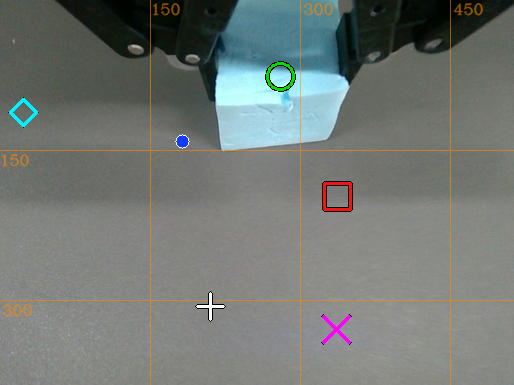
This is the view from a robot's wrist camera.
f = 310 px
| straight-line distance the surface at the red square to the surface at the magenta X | 3 inches |
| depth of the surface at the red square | 7 inches |
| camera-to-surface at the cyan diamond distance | 7 inches |
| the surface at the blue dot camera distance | 7 inches |
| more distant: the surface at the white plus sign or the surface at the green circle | the surface at the white plus sign |
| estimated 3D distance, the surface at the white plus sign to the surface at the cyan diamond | 6 inches |
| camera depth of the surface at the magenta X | 6 inches |
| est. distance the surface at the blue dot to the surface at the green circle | 3 inches |
